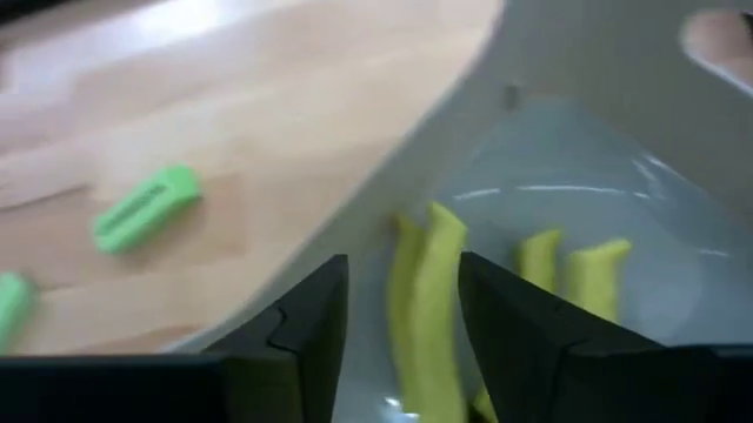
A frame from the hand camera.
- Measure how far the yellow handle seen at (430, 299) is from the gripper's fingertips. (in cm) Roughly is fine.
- About 2 cm.
